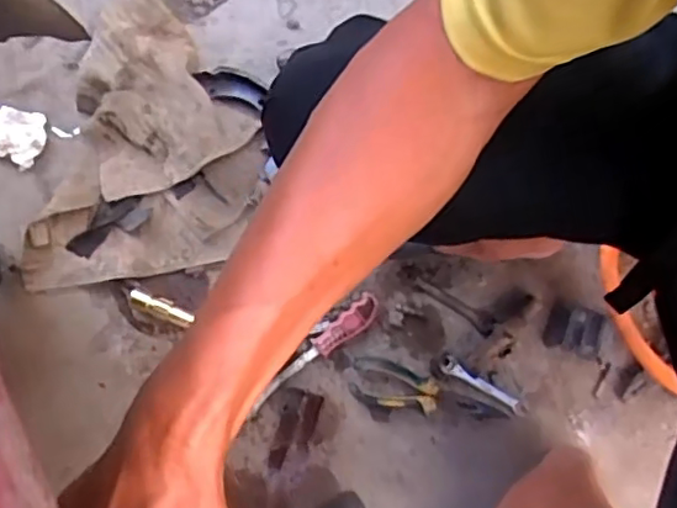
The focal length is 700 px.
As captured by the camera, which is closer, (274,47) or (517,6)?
(517,6)

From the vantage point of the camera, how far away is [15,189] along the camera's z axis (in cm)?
93.5

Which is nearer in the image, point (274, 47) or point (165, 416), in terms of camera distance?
point (165, 416)

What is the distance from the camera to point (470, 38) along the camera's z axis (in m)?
0.336

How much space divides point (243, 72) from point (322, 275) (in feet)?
2.237

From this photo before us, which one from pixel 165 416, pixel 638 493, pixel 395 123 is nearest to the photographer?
pixel 165 416

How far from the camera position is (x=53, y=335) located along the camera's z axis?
89.9 cm

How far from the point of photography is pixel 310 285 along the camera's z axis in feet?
1.094

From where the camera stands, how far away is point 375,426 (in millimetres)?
878

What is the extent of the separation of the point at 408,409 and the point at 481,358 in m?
0.111

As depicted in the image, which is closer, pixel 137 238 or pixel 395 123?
pixel 395 123

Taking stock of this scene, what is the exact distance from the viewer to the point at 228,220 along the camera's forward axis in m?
0.906

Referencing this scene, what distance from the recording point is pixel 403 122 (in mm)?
341

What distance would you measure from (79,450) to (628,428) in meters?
0.656

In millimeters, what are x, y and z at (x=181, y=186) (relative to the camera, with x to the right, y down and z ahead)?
(-203, -87, 923)

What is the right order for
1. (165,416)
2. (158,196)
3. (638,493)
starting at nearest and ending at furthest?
(165,416) → (638,493) → (158,196)

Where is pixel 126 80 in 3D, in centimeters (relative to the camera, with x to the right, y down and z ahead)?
(-27.1, -22.2, 91.5)

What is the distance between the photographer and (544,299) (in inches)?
34.98

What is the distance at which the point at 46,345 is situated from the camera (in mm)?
896

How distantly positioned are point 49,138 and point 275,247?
73.5 centimetres

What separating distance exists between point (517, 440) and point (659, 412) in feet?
0.581

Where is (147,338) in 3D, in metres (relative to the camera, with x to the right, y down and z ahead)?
(-0.237, 0.105, 0.886)

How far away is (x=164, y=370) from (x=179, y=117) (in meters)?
0.628
